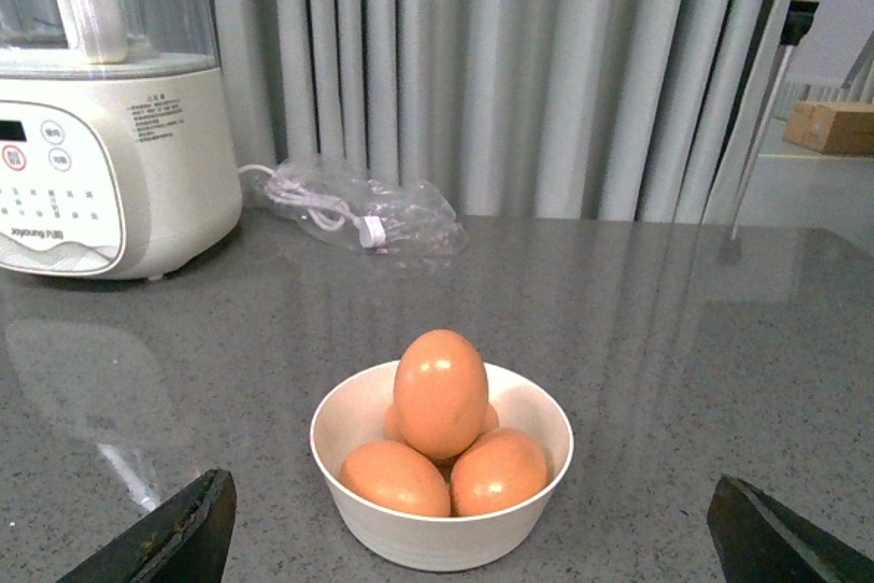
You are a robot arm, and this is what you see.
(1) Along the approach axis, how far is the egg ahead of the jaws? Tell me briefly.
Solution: 5.3 inches more.
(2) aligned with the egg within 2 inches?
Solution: no
